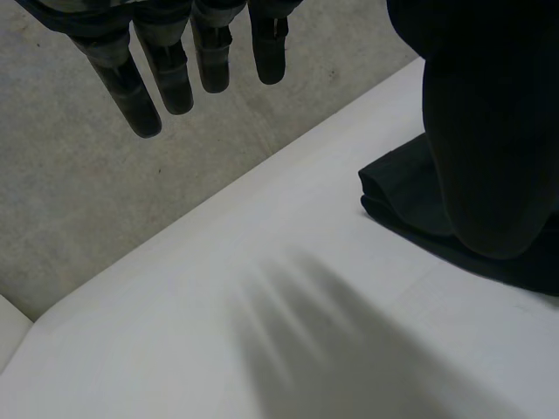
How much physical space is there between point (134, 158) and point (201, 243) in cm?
26.1

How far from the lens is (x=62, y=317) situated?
558 millimetres

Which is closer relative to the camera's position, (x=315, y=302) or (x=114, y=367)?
(x=315, y=302)

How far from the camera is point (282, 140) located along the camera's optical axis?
74.0 cm

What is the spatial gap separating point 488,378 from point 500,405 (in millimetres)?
12

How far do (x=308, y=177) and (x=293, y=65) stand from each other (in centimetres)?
33.0

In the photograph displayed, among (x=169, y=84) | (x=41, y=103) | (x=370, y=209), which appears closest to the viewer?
(x=169, y=84)

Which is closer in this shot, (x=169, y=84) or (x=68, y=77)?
(x=169, y=84)

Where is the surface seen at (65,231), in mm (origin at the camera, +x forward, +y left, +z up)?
(636, 402, -36)

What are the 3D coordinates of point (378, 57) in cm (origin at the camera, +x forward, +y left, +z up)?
(77.2, -22.3, 35.2)

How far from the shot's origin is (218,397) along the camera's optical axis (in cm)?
22.7

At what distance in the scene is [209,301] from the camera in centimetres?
34.5

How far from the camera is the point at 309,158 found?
22.88 inches

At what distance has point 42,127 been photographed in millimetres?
588

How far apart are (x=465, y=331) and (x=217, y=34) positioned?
18.5cm

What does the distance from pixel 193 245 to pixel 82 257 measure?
0.954 feet

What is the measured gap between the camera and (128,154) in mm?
644

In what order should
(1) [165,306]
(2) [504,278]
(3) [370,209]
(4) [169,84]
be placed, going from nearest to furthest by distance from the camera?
(4) [169,84] → (2) [504,278] → (3) [370,209] → (1) [165,306]

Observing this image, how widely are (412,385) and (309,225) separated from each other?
0.219 meters

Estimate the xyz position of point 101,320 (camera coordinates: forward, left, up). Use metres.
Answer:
(0.456, 0.239, -0.146)

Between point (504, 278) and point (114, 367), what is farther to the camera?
point (114, 367)

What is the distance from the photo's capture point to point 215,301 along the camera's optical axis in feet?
1.111

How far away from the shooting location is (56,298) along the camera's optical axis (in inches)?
25.77
